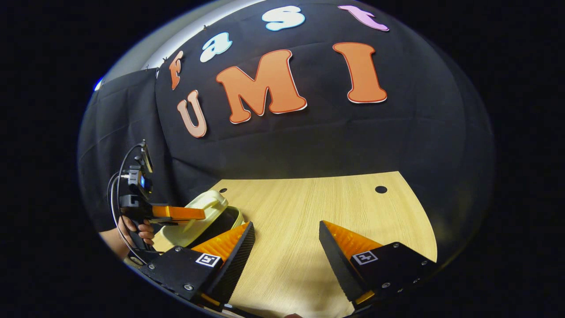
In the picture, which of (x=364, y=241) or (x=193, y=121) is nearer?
(x=364, y=241)

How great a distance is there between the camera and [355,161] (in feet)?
1.90

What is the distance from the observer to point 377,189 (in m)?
0.50

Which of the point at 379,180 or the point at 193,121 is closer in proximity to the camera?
the point at 379,180

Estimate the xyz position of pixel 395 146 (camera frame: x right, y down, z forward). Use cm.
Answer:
(48.0, -7.8, 47.2)

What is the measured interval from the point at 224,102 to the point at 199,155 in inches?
17.53

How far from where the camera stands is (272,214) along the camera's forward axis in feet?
1.76

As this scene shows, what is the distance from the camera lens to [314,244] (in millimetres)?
366

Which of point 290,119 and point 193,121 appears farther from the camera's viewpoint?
point 193,121

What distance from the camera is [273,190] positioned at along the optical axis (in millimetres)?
687

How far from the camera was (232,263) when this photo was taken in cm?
7.3

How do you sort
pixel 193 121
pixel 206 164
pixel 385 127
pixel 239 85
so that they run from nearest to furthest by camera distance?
1. pixel 385 127
2. pixel 239 85
3. pixel 193 121
4. pixel 206 164

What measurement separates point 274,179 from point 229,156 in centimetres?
29.2

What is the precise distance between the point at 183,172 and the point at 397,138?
1374mm

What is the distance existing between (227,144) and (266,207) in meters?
0.42

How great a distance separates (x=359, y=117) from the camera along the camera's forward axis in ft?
1.51

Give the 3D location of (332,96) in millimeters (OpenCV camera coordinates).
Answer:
(173, -272, 446)

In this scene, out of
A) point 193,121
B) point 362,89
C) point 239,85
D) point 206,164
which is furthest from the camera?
point 206,164

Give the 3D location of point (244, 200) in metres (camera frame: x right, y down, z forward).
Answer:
(-0.199, 0.212, 0.658)

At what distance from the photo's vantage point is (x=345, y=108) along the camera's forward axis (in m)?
0.46

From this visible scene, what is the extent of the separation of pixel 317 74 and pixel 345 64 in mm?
120

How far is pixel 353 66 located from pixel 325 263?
724mm

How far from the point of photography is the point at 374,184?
0.53 m
